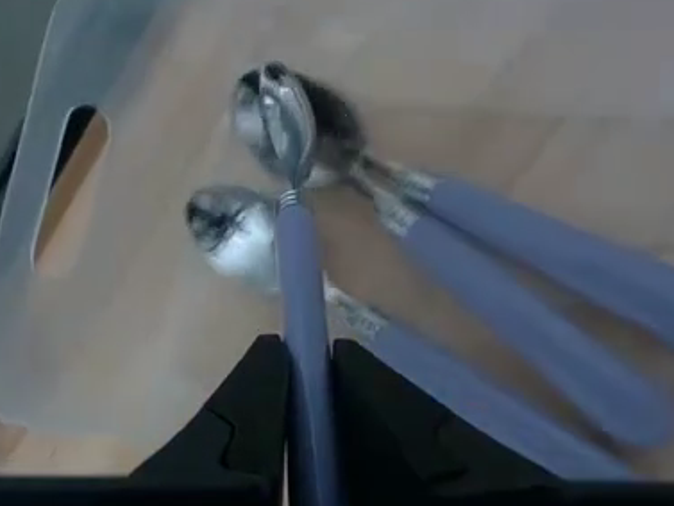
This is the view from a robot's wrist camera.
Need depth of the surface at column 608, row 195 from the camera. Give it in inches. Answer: About 6.8 inches from the camera.
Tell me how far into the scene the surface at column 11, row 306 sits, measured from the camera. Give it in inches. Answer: About 9.8 inches from the camera.
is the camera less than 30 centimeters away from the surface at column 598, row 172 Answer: yes
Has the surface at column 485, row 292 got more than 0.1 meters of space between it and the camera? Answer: yes
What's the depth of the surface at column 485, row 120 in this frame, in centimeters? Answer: Somewhere near 18.7 centimeters.
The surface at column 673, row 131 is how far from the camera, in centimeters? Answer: Maybe 17.0 centimeters.
